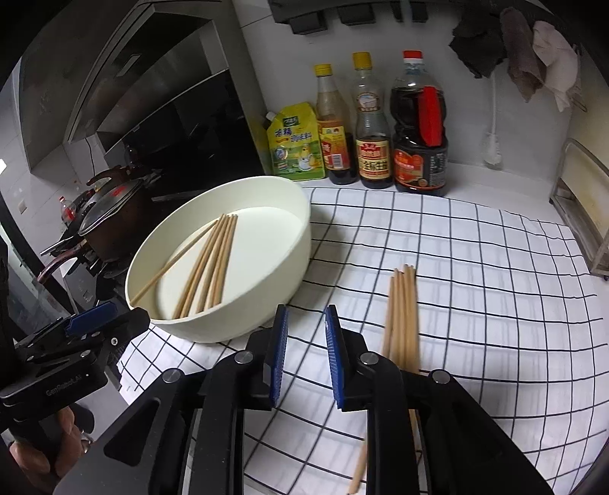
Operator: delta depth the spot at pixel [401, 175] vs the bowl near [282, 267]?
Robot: 0.143 meters.
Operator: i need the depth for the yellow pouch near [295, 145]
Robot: 0.479 meters.
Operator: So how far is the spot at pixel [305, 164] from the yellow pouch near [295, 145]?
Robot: 0.052 meters.
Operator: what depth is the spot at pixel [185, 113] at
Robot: 0.438 meters.
